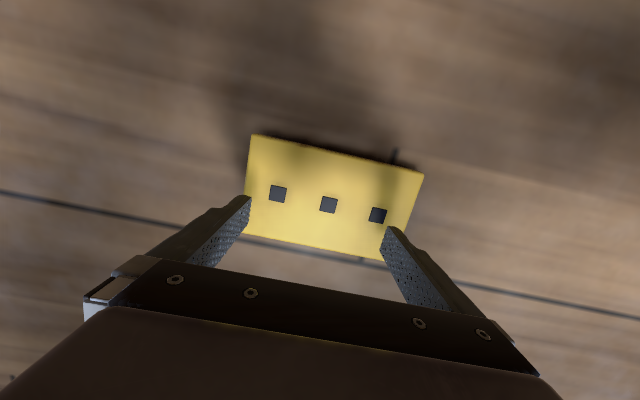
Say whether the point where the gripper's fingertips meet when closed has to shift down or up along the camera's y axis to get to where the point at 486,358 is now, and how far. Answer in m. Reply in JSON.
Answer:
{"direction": "down", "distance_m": 0.022}

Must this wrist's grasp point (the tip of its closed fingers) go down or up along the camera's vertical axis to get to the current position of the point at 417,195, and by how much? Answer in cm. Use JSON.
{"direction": "up", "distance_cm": 2.4}

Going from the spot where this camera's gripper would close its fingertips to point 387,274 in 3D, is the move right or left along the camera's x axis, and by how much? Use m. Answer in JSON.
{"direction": "right", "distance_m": 0.073}

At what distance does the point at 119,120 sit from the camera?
0.628 ft

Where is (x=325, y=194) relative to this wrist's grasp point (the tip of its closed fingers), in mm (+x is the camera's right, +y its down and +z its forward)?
(6, -25, 12)

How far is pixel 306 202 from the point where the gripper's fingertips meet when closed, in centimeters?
2.5

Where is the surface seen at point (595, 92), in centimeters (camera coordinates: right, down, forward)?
(23.0, -9.0, 18.9)

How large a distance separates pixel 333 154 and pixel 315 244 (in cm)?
8.4

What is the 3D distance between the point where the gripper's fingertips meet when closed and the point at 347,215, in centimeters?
3.2

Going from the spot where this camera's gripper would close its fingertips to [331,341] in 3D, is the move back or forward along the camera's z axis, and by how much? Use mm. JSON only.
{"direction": "back", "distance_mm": 130}

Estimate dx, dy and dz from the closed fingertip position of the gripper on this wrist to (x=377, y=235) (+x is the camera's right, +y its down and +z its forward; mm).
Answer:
(55, 13, 23)

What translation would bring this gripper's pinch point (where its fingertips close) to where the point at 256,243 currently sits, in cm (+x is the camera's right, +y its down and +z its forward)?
(-6.2, 2.3, 4.1)

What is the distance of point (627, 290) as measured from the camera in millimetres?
246

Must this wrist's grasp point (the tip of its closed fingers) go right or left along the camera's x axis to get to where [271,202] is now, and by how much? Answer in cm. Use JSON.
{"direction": "left", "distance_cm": 4.1}

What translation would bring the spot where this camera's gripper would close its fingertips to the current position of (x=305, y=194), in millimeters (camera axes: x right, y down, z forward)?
(-11, -25, 11)

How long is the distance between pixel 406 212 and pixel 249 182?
0.460ft

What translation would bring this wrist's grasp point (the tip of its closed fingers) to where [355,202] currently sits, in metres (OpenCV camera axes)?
(0.033, -0.018, 0.014)

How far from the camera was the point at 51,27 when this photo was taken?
0.564ft

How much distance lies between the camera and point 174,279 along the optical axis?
6.2cm

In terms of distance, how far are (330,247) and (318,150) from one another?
0.293 feet
